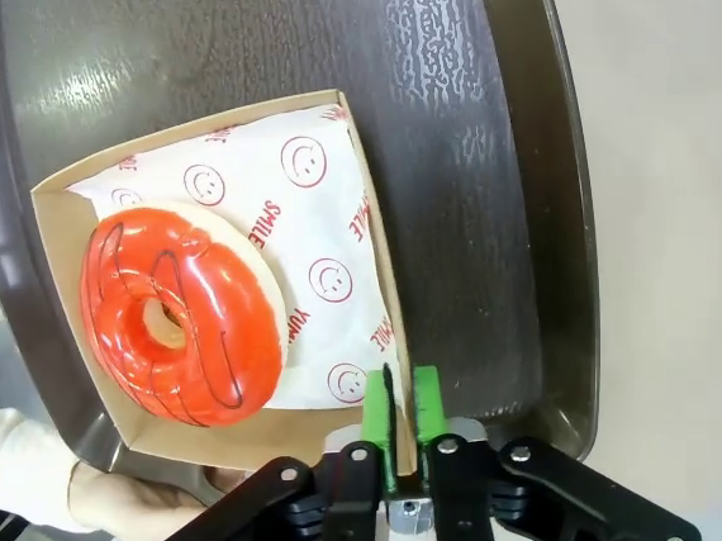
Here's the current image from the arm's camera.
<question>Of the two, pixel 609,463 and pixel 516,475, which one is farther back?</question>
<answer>pixel 609,463</answer>
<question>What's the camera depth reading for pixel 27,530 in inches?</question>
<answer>118 inches</answer>
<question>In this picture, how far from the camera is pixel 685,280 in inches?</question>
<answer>14 inches</answer>
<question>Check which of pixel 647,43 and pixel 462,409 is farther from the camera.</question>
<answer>pixel 462,409</answer>
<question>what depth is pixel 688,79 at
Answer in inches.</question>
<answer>12 inches</answer>
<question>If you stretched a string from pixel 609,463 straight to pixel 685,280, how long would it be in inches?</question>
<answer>9 inches</answer>
